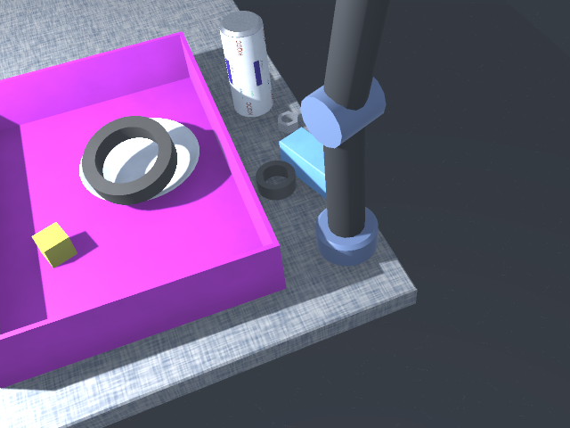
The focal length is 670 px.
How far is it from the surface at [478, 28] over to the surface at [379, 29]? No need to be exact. 221cm
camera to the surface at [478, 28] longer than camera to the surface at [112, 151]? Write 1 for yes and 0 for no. 1
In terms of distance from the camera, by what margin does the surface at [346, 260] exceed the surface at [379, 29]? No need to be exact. 21cm
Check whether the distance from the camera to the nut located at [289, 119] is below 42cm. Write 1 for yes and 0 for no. 0
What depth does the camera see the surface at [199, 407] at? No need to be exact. 164cm
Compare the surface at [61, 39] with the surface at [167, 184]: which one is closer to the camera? the surface at [167, 184]
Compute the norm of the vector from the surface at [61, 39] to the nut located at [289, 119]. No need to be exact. 42cm
